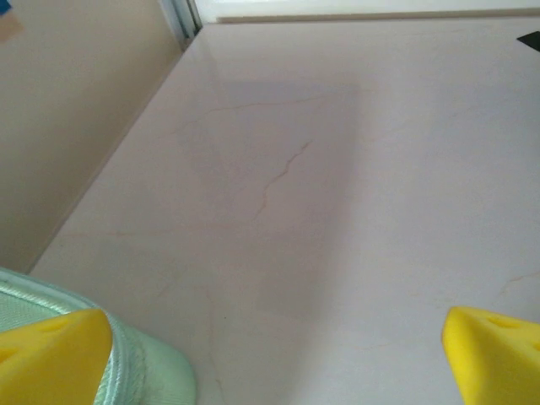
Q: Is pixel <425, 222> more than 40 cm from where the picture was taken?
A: no
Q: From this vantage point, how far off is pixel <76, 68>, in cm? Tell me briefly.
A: Roughly 35.2 cm from the viewpoint.
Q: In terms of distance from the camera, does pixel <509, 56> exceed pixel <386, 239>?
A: yes
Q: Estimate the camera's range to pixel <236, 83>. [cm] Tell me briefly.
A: Looks like 39.7 cm.
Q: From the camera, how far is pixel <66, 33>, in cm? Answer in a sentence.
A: I'd say 33.7 cm.
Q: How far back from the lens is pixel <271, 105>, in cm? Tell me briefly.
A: 36.2 cm, roughly.
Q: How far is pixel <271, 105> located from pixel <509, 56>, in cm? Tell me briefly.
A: About 25.6 cm apart.
